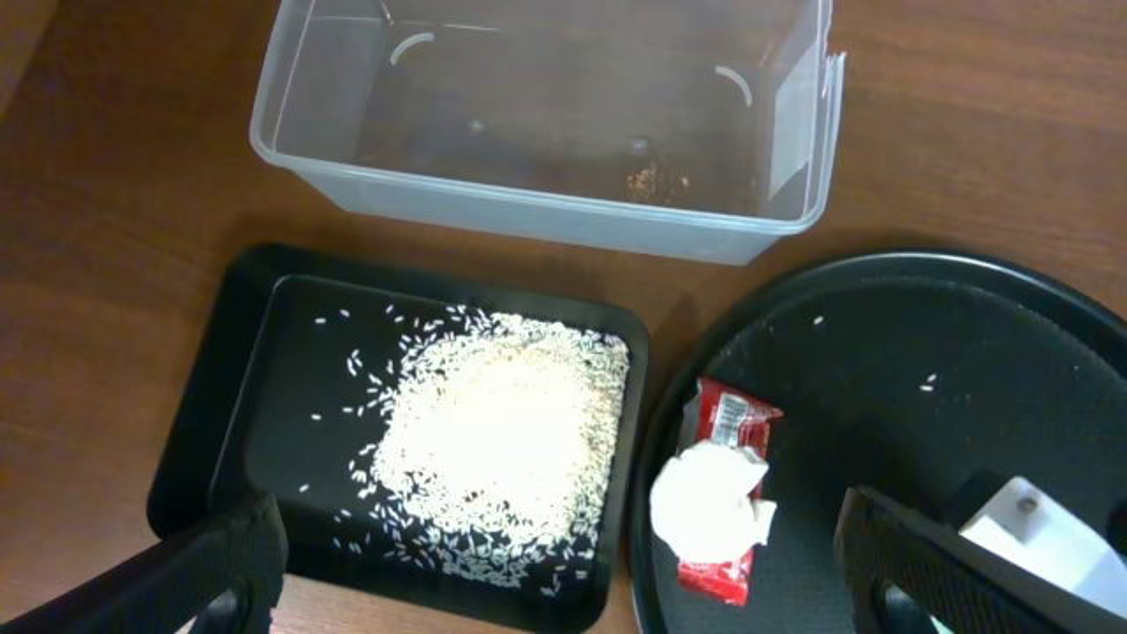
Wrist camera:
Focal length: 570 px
[request] Determine the vector, in centimetres, from the camera's origin to the wrapper, with components along x right, y down, z forward.
[reply] (9.8, 5.8, 32.8)
[request] quick one: x, y, z of the rice from the camera in centimetres? axes x right, y down, z forward.
[reply] (-4.5, 6.8, 36.9)
